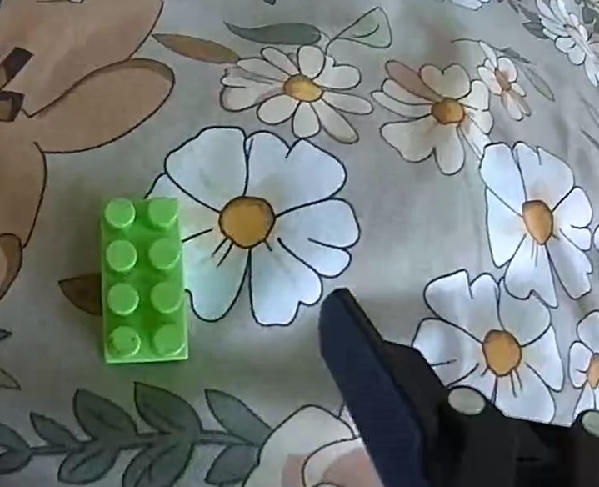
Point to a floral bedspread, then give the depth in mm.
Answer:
(446,22), 231 mm

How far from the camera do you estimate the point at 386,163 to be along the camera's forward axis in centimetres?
17.5

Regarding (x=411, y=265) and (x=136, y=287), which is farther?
(x=411, y=265)

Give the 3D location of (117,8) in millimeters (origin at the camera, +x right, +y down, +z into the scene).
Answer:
(-70, -94, 179)

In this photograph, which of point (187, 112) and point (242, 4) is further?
point (242, 4)

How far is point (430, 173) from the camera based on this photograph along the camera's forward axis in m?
0.179

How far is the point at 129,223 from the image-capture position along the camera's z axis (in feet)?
0.399

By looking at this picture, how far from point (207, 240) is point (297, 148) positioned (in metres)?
0.045

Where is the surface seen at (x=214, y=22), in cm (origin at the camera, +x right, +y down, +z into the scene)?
(-3.1, -8.7, 18.9)

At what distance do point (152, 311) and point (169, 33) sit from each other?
0.113 m

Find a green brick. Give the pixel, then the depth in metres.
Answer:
(144, 280), 0.122 metres

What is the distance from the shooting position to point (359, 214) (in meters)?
0.162

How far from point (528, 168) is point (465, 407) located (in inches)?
5.69

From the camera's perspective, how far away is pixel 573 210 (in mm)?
199

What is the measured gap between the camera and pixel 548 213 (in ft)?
0.630

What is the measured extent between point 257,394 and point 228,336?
1.7 centimetres

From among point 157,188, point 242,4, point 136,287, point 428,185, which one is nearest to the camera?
point 136,287

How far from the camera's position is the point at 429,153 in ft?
0.600

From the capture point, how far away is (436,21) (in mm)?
228
